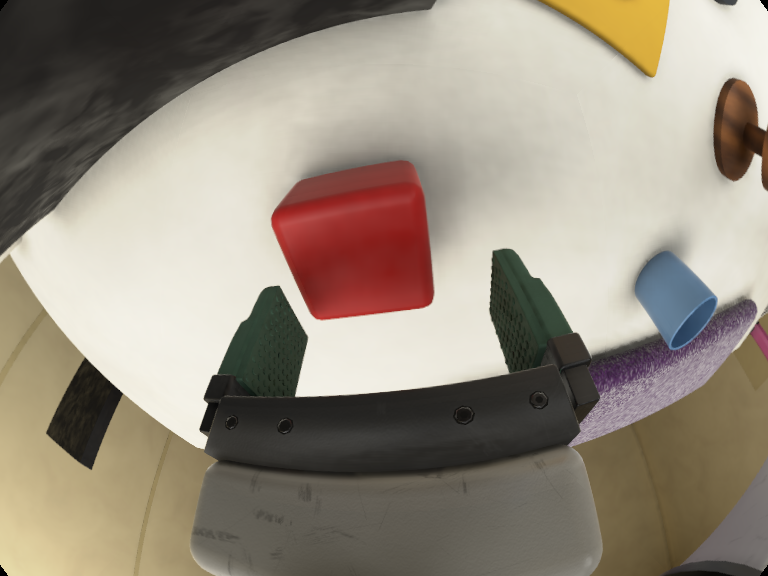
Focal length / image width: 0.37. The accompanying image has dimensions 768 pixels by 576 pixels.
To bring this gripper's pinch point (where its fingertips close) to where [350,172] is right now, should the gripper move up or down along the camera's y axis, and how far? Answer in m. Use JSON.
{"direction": "up", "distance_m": 0.068}

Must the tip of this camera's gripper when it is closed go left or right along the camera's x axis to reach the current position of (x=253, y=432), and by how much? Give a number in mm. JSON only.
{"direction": "left", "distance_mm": 36}

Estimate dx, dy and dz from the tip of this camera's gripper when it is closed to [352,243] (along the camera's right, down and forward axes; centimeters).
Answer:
(-1.7, -2.6, 0.0)

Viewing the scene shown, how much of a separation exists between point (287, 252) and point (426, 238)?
68 mm

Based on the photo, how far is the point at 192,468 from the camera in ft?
4.35

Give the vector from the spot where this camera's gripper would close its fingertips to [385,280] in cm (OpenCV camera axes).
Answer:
(-0.2, -0.9, 1.3)

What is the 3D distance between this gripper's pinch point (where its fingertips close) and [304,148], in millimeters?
103

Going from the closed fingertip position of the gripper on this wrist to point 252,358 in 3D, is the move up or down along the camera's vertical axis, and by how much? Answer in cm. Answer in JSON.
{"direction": "down", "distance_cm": 2.0}

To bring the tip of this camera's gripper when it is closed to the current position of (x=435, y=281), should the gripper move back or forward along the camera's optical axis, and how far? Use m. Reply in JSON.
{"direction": "forward", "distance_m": 0.084}

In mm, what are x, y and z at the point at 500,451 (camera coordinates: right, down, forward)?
(24, 33, 48)

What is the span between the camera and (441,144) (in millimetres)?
150

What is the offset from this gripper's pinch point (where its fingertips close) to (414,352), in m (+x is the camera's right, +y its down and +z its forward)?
(0.027, 0.057, 0.140)

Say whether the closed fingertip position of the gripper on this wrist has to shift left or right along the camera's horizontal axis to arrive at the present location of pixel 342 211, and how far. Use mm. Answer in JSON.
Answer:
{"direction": "left", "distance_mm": 20}

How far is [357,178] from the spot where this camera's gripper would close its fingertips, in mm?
62

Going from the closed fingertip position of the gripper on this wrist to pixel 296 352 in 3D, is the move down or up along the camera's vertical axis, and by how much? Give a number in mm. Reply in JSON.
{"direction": "down", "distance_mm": 26}

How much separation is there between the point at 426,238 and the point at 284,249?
0.227ft

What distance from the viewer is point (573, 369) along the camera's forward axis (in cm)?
6.4

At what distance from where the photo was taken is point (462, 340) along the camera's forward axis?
0.26m

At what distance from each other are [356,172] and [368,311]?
77mm

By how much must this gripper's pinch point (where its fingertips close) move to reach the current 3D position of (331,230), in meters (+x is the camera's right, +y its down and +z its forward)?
(-0.026, -0.031, -0.005)
